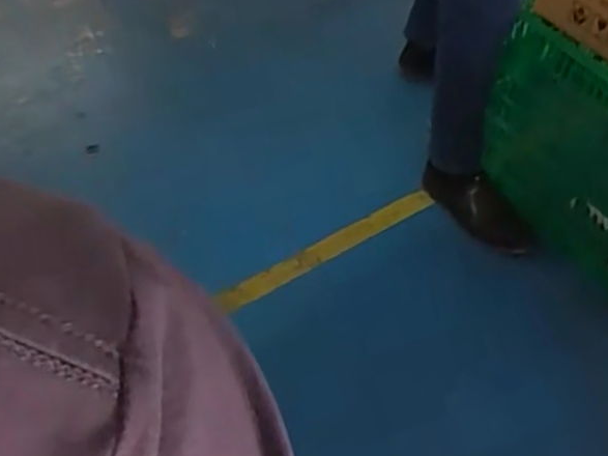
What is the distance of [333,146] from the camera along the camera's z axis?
2.06 meters

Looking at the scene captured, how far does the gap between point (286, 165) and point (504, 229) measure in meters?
0.85

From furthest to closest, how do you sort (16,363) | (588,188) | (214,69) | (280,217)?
1. (280,217)
2. (214,69)
3. (588,188)
4. (16,363)

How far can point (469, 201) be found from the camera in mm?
1409

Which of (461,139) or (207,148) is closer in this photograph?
(461,139)

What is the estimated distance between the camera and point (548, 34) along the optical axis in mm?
1232

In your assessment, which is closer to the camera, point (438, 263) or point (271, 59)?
point (438, 263)

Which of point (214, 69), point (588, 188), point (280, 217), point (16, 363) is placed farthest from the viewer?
point (280, 217)

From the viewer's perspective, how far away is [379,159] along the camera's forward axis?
204.2 cm

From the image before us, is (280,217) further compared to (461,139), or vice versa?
(280,217)

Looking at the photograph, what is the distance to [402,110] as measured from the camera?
1965 millimetres

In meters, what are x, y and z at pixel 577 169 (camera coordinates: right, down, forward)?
(0.514, -0.110, 1.316)

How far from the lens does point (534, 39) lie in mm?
1257

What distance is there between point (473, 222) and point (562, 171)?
19.7cm

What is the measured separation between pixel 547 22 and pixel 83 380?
125.6cm

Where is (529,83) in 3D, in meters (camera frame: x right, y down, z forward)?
(0.422, -0.270, 1.306)

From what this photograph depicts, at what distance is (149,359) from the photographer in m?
0.14

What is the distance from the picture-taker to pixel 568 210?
134.5cm

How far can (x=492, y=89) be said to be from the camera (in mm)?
1356

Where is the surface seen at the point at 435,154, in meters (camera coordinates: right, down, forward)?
(0.269, -0.150, 1.451)

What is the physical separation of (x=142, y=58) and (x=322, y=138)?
53.2 cm

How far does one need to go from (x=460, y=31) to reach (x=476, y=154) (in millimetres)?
253

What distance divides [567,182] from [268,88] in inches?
35.75
